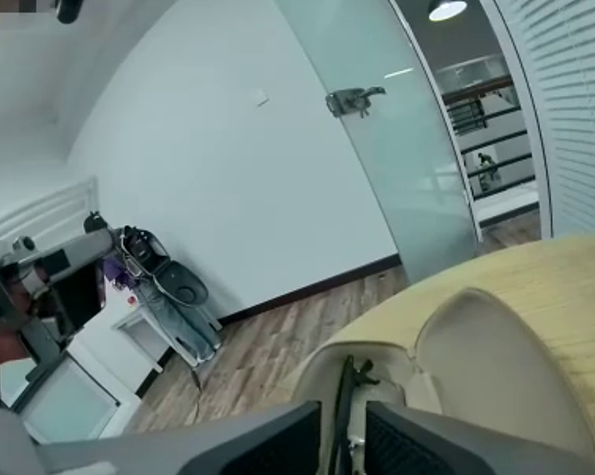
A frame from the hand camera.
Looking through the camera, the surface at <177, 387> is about 179 centimeters away.
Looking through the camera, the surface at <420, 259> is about 87 centimeters away.
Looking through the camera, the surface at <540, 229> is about 109 centimeters away.
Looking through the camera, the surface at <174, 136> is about 176 centimeters away.
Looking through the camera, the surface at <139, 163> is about 194 centimeters away.
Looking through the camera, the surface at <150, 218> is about 212 centimeters away.
